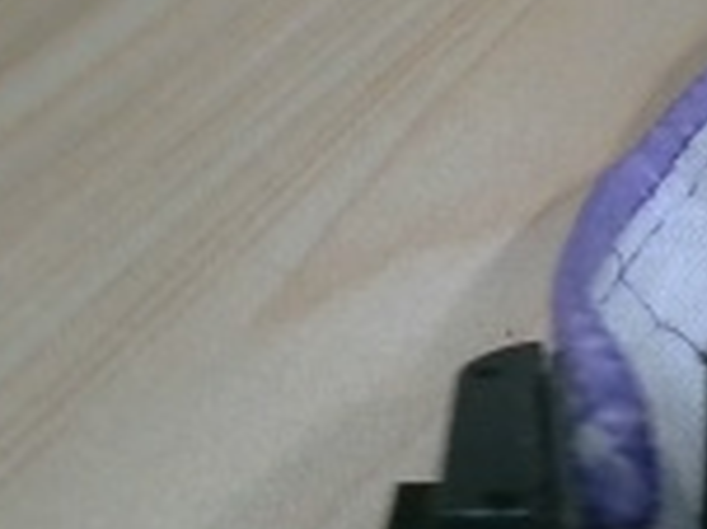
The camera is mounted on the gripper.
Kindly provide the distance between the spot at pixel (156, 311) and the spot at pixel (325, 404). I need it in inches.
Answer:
Best guess: 0.9 inches.
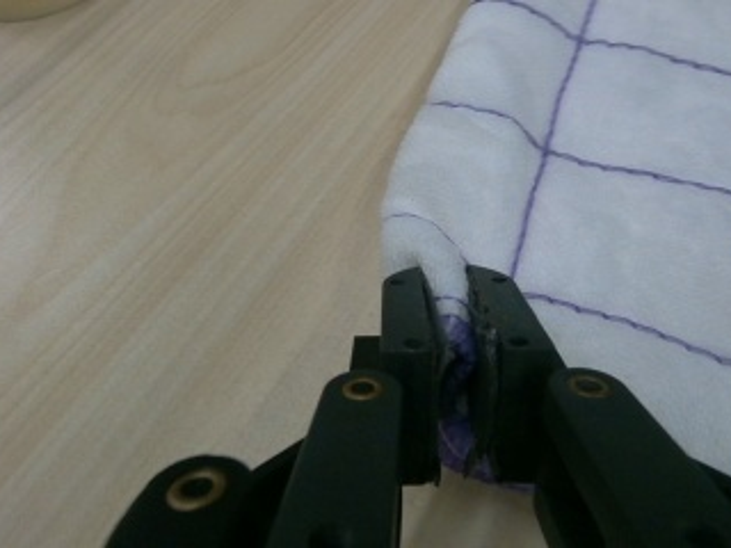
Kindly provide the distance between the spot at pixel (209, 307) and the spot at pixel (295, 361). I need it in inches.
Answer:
Best guess: 1.1 inches.
